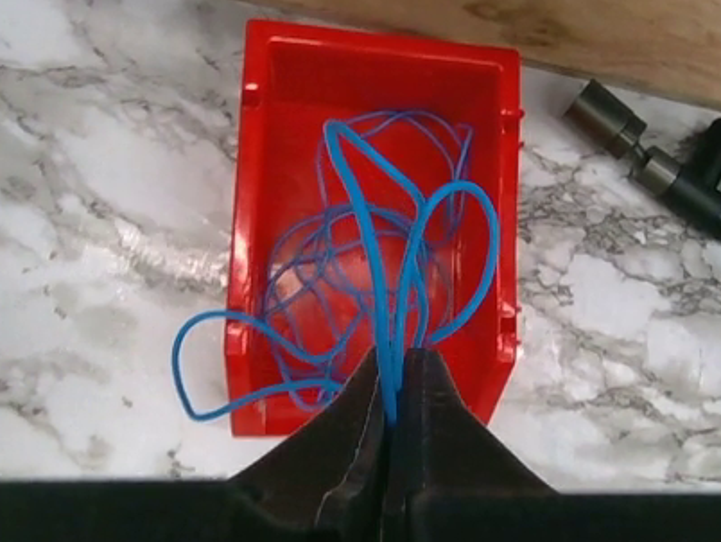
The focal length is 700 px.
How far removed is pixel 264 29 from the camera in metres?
0.297

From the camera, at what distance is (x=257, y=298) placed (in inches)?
12.34

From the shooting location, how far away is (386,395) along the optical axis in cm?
11.0

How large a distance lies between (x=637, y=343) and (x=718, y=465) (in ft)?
0.282

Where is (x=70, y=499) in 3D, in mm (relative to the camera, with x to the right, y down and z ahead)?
(-13, 11, 34)

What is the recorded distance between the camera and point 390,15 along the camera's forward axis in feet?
1.218

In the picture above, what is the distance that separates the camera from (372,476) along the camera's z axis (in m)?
0.081

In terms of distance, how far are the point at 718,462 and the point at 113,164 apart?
366mm

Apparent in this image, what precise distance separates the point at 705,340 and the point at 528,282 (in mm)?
113

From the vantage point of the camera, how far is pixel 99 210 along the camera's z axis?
362mm

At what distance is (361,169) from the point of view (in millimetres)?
372

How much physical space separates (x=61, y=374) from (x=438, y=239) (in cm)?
19.7

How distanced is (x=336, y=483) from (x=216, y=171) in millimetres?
309

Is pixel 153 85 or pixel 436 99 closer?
pixel 436 99

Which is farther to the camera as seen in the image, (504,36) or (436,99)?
(504,36)

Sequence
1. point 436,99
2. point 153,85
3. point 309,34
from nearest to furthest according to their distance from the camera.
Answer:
point 309,34 < point 436,99 < point 153,85

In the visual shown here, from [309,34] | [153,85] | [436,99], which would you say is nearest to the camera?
[309,34]

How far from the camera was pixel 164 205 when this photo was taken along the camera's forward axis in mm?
365

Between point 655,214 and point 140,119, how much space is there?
0.932 feet

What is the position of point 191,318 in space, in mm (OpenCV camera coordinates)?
(-84, 24, 362)

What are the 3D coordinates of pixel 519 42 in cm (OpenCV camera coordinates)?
(8.7, -12.5, 37.7)

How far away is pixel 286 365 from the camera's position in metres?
0.357
